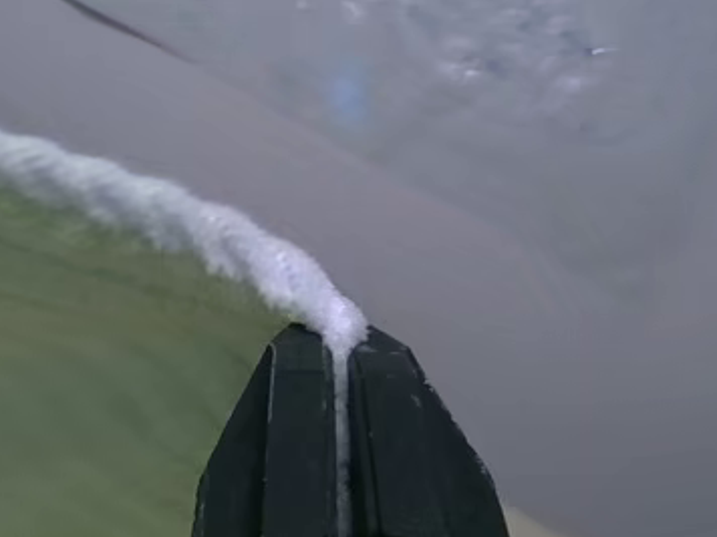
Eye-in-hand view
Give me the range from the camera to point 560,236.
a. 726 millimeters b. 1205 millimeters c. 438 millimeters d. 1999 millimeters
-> b. 1205 millimeters
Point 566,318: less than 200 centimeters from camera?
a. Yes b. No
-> a. Yes
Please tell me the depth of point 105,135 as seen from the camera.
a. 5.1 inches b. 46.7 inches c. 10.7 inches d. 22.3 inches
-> b. 46.7 inches
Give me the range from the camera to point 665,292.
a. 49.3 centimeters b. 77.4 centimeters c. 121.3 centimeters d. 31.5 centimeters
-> c. 121.3 centimeters
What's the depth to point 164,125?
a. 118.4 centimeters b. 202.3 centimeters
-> a. 118.4 centimeters
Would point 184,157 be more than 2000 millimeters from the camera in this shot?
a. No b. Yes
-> a. No
